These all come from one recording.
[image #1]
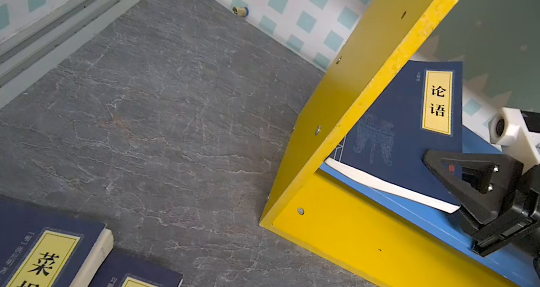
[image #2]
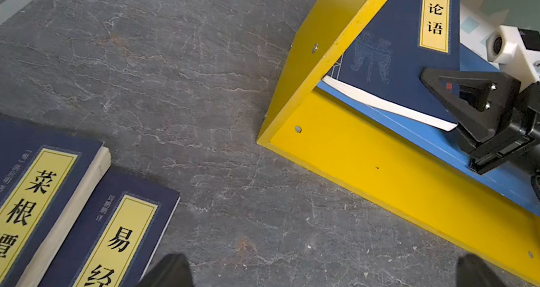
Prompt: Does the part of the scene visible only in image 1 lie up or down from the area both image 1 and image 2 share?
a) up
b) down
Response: a)

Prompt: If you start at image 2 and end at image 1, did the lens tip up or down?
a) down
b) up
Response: b)

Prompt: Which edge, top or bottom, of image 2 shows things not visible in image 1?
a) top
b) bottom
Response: b)

